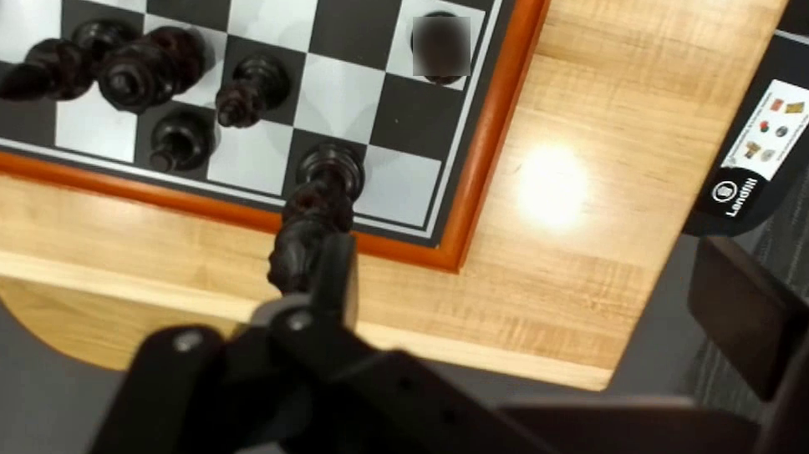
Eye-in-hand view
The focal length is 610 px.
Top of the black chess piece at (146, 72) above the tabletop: 8 centimeters.
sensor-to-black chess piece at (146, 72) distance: 24 centimeters.
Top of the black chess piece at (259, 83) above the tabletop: 8 centimeters.
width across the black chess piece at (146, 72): 3 centimeters.
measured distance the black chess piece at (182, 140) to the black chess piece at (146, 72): 7 centimeters.
